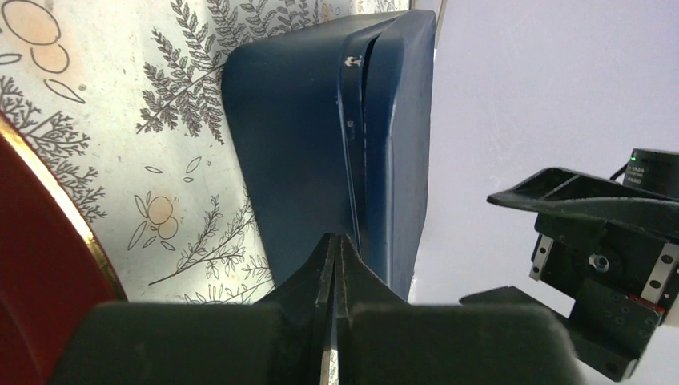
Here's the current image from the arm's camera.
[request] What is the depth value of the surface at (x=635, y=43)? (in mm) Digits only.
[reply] 512
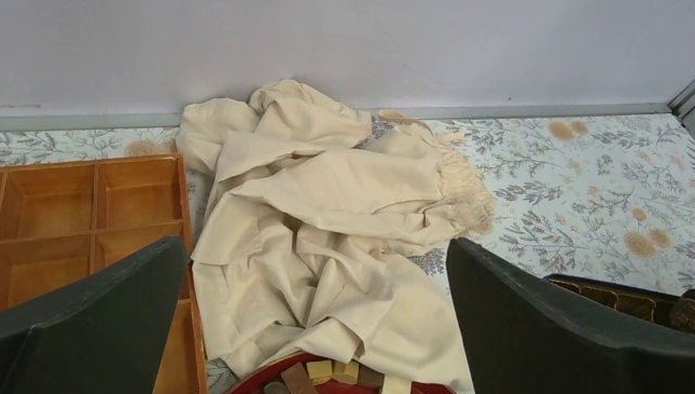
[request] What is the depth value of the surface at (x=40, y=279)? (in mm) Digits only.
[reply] 427
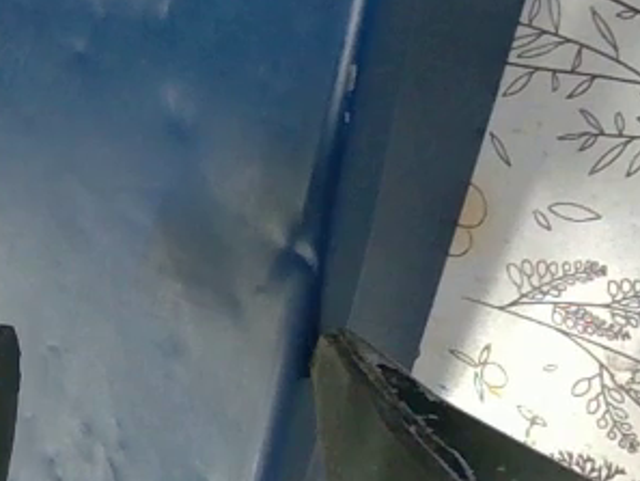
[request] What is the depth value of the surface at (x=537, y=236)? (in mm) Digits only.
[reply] 189
